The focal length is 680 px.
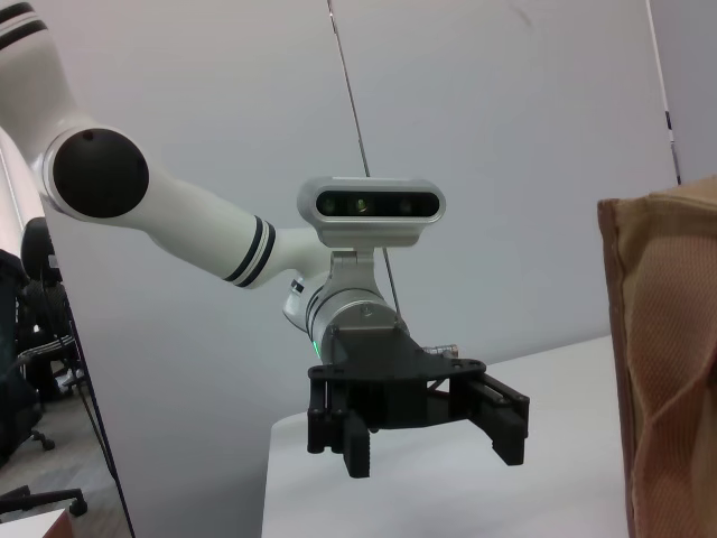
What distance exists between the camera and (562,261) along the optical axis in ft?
3.023

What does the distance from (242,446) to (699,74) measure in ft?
2.446

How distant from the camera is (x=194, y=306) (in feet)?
2.796

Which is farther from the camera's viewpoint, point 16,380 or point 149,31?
point 16,380

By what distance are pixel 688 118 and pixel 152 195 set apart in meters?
0.718

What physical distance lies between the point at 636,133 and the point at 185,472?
74.2 centimetres

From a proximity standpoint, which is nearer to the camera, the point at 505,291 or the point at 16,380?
the point at 505,291

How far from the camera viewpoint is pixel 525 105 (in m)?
0.898

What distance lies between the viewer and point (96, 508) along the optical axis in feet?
8.576

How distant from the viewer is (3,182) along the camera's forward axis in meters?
4.419

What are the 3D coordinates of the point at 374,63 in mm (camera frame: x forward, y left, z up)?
(865, -11, 263)

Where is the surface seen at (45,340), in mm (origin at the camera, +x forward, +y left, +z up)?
(4141, 1939, -421)

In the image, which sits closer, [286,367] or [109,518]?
[286,367]

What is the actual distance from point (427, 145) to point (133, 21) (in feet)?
1.271

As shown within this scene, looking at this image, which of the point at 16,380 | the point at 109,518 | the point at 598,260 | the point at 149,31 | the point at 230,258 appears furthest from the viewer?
the point at 16,380

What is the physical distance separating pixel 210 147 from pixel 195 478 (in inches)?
16.50

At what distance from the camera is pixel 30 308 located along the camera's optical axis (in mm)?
4072

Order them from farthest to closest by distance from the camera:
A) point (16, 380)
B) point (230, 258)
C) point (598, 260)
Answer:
point (16, 380) > point (598, 260) > point (230, 258)

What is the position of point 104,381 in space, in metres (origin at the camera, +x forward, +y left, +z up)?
(0.849, 0.324, -0.138)

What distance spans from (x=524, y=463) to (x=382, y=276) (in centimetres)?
36.5

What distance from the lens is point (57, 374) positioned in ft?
14.827

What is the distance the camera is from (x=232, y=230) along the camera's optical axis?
21.51 inches

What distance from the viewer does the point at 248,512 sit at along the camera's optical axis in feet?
2.900
